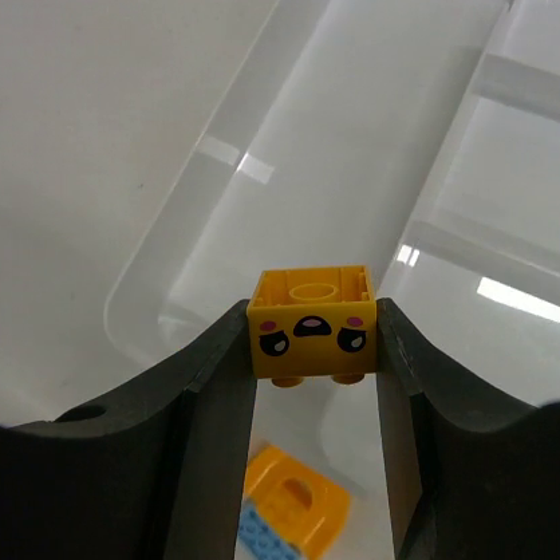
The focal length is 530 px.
**I need the width of the yellow face brick. Reply in plain English.**
The yellow face brick: about 3.0 centimeters.

**Need depth of the yellow face brick from the camera. Reply in plain English.**
12.6 centimeters from the camera.

